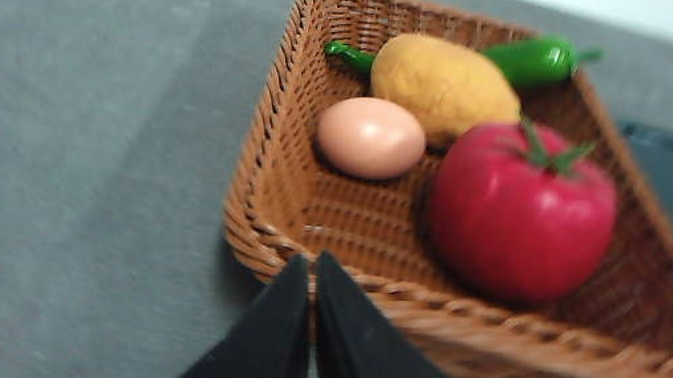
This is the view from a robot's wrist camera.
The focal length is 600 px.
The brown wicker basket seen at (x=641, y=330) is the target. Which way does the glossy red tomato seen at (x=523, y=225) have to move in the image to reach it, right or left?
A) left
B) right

B)

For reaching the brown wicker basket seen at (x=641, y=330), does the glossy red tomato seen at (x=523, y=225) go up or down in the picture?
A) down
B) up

A)

